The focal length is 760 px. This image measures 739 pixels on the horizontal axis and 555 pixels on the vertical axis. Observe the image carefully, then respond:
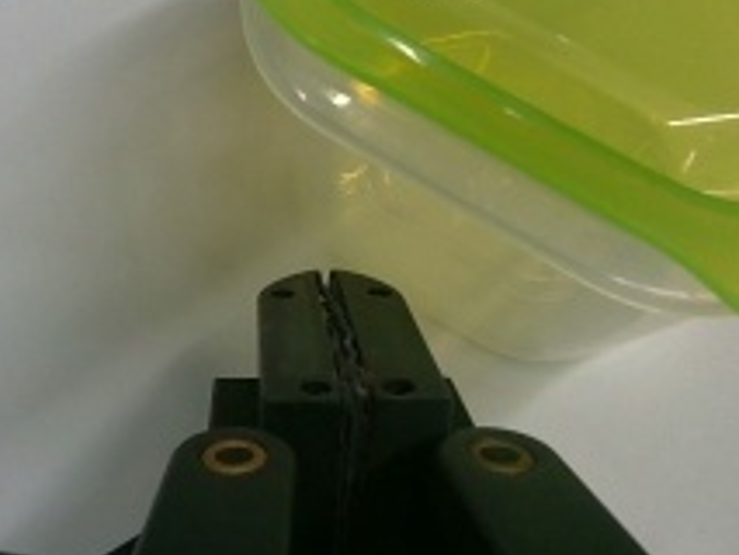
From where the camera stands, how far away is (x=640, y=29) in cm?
18.1

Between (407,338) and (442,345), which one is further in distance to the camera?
(442,345)

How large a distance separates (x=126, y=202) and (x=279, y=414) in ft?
0.240

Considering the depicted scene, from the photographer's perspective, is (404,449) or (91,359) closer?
(404,449)

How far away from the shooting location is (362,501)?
7.7cm

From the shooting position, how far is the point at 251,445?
70 mm

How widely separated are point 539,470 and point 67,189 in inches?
3.91

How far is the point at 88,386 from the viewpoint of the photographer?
0.382ft

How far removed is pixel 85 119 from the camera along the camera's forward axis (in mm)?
141

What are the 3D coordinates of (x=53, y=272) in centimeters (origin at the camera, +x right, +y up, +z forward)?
(-5.5, 0.1, 12.5)

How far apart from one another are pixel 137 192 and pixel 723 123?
0.124 metres

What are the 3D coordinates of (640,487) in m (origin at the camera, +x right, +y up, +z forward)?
(0.043, -0.034, 0.127)

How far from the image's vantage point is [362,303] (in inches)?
3.96

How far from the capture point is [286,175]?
143 millimetres

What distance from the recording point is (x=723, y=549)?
0.409 feet

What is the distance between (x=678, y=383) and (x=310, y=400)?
0.278ft

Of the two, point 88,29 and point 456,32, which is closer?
point 88,29

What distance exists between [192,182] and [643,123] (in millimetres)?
96

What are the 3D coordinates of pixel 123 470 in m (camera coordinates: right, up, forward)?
(-0.038, -0.030, 0.111)

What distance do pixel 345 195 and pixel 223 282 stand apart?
0.096 ft

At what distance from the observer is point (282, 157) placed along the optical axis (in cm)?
14.5

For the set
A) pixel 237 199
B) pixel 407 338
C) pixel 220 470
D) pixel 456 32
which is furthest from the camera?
pixel 456 32

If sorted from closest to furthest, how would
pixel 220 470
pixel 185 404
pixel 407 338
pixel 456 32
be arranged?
pixel 220 470
pixel 407 338
pixel 185 404
pixel 456 32
